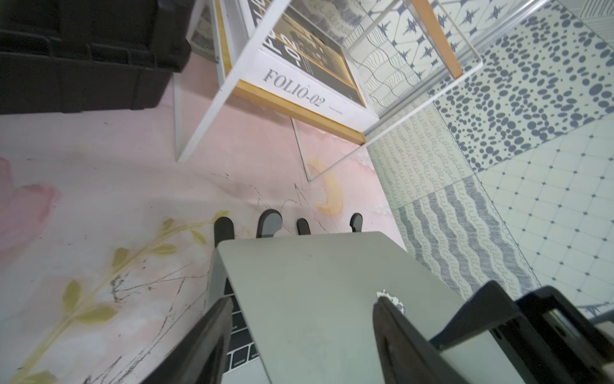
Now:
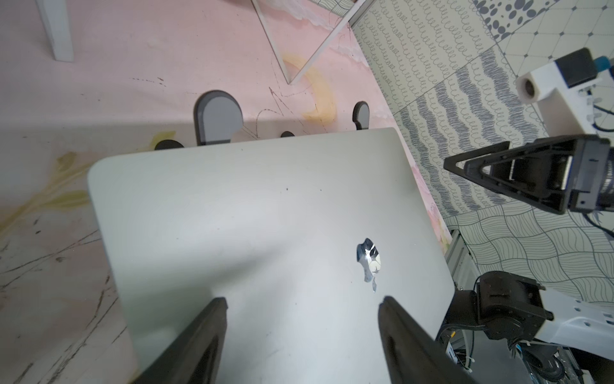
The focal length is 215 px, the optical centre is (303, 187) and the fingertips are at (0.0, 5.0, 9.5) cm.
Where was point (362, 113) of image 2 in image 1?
[357, 221]
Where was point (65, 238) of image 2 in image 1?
[155, 275]
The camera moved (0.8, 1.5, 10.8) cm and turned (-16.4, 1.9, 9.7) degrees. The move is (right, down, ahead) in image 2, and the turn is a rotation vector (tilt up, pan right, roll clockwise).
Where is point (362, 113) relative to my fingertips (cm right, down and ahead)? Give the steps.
In image 1: (357, 221)
Lens distortion: small, but non-square pixels can throw off triangulation
Estimated depth ≈ 24.5 cm
Right of the camera ≈ 6.8 cm
Down from the camera ≈ -7.9 cm
Offset = (right, down, depth) - fingertips = (6.8, -7.9, 24.5) - (0.0, 5.0, 9.5) = (6.8, -12.9, 15.0) cm
Between the fingers? no
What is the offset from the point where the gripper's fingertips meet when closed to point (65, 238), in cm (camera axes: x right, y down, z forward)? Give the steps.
In image 1: (155, 275)
Lens distortion: small
Corrected for the turn = (155, 275) rotated by (16.4, -1.9, -9.7) degrees = (169, 233)
Shift in x = 169 - 65 = 104 px
Pixels from centre = 169 - 303 = -134 px
Depth = (focal length × move right - pixels from centre × move ahead) / shift = (215 × 0.8 - (-134) × 10.8) / 104 = (172 - (-1447.2)) / 104 = 1619.2 / 104 = 15.6 cm
Right of the camera ≈ -17.3 cm
Down from the camera ≈ 3.5 cm
Offset = (right, down, depth) - fingertips = (-17.3, 3.5, 15.6) - (0.0, 5.0, 9.5) = (-17.3, -1.5, 6.1) cm
Between the fingers? no
